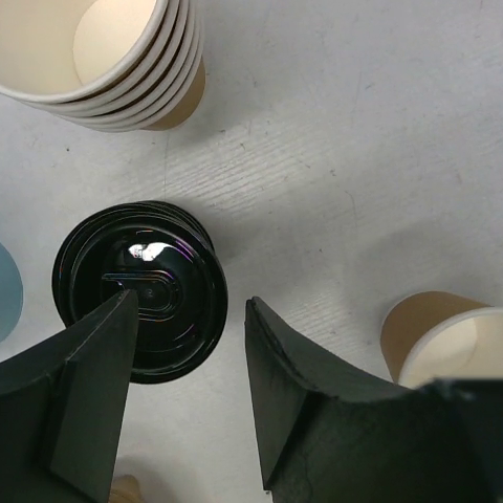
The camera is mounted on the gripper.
Dragging the cup at 481,330 to the left in the image: toward the centre or away from the centre? -> Toward the centre.
Exchanging the black lid at 148,246 with the cup at 481,330, does the black lid at 148,246 travel toward the image's right or left side? -> Right.
Is the black lid at 148,246 closer to the image's right edge than to its left edge? -> No.
